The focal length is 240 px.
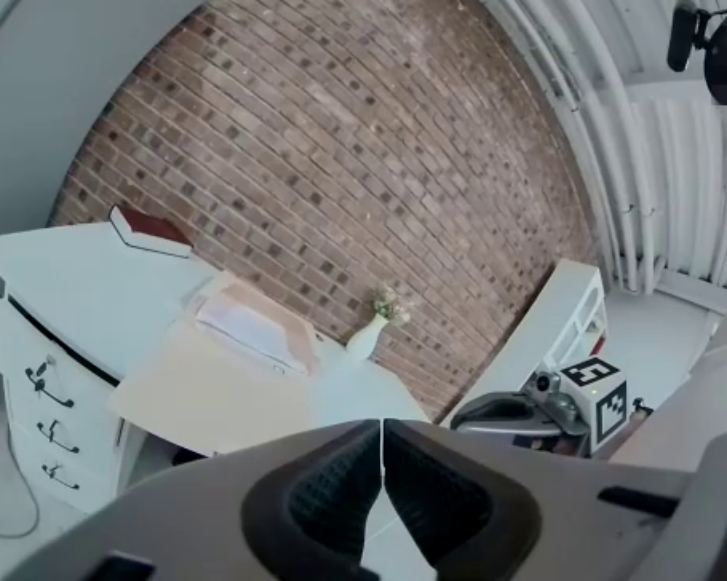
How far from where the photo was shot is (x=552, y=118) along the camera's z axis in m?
1.178

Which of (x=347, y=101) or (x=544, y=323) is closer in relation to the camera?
(x=347, y=101)

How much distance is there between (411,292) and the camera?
3.841 ft

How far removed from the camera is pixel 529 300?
153.4 centimetres

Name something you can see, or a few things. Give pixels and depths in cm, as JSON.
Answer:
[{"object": "paper", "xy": [248, 324], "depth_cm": 64.7}]

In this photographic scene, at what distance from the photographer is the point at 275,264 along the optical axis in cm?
92.7

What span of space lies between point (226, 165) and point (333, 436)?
984mm

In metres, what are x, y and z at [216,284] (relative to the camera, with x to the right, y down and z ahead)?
(-0.381, -0.018, 0.584)

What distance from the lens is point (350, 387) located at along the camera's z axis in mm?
750

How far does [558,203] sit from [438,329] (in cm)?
129.1

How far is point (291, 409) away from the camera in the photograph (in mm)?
452

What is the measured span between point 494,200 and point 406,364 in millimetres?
1039

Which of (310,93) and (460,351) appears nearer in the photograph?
(310,93)

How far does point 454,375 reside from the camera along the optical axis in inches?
57.74

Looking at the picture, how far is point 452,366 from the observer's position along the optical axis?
1.434 metres

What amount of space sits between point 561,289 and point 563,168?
2.895ft

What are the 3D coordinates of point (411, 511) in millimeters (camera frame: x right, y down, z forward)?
(19, 91, 76)

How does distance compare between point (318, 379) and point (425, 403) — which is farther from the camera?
point (425, 403)
